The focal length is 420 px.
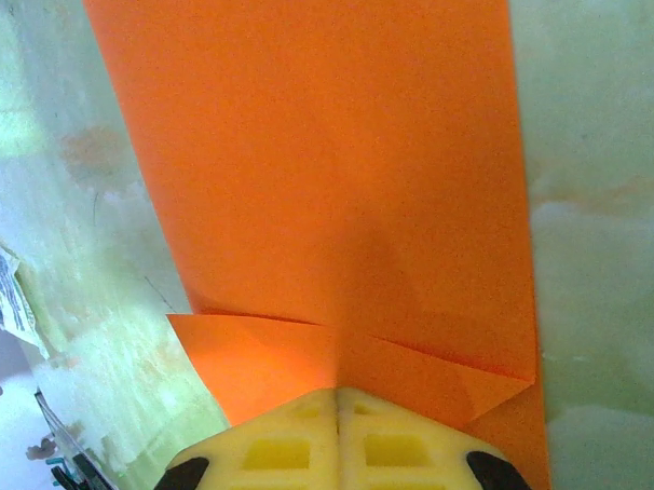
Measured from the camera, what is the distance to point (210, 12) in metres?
0.080

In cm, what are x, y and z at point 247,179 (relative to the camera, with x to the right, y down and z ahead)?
(-1.7, -1.4, 9.1)

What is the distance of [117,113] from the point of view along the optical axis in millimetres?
124

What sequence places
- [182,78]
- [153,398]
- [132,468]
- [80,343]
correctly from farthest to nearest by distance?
1. [132,468]
2. [80,343]
3. [153,398]
4. [182,78]

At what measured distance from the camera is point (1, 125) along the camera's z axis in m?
0.224

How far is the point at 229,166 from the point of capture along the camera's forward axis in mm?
94

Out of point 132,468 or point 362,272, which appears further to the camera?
point 132,468

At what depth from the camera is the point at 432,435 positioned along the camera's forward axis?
0.069 metres

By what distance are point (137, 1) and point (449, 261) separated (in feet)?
0.297

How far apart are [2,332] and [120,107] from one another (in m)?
0.681

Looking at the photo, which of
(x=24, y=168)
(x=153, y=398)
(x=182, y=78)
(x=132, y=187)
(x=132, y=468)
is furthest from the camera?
(x=132, y=468)

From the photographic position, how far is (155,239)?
0.135 m

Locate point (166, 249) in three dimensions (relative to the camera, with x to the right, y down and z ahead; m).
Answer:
(-0.050, 0.002, 0.132)

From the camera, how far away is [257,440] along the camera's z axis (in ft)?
0.231

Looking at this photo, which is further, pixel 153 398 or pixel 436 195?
pixel 153 398

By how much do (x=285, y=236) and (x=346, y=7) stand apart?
0.045m

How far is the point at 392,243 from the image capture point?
6.9cm

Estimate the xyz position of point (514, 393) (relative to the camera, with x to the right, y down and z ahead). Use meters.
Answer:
(0.028, 0.022, 0.063)

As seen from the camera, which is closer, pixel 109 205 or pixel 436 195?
pixel 436 195

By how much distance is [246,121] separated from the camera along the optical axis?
0.084 m

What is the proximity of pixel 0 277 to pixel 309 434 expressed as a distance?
42.4 cm

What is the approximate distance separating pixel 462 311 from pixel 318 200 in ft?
0.105

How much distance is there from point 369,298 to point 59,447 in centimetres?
73.5
